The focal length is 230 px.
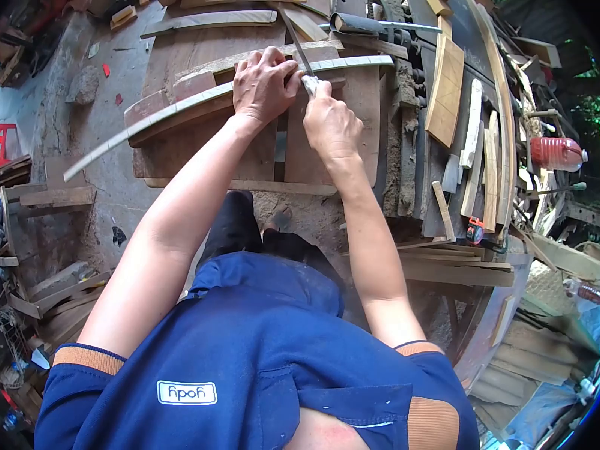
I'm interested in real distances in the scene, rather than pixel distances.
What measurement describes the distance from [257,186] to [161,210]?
8.27 inches

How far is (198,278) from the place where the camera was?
14.76 inches

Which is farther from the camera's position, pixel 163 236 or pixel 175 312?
pixel 163 236

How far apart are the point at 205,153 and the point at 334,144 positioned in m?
0.161

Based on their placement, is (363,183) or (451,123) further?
(451,123)

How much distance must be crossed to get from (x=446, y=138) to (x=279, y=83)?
414 millimetres

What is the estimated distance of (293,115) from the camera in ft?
1.228

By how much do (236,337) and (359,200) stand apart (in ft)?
0.710

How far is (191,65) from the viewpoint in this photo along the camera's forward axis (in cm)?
32.5

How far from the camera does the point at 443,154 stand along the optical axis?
1.575ft

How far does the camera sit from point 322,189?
41.3 centimetres

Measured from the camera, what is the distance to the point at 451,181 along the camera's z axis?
0.475m

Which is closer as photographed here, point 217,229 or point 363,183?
point 363,183

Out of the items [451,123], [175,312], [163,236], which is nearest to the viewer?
[175,312]

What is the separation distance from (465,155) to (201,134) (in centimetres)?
62.9

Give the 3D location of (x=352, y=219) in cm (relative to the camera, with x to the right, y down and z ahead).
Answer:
(6.9, -0.7, 29.7)

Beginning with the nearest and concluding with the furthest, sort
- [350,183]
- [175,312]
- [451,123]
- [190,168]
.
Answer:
[175,312], [190,168], [350,183], [451,123]

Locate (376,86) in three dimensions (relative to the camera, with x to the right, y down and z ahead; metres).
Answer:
(0.155, -0.272, 0.378)

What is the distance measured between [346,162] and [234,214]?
0.417 m

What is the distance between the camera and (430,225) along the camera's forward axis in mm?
512

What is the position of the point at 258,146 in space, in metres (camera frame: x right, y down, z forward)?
(-0.071, -0.136, 0.378)

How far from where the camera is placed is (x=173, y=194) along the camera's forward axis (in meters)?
0.210

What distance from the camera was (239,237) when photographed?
53.0cm
